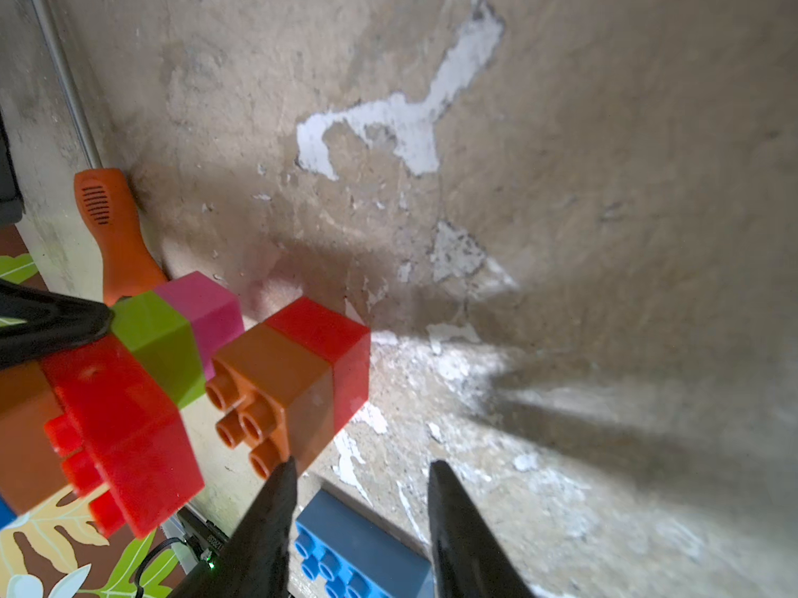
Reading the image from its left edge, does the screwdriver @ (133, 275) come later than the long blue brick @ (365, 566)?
no
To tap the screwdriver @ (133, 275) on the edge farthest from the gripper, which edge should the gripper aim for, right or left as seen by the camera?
left
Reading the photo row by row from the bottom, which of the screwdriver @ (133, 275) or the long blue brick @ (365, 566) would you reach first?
the long blue brick
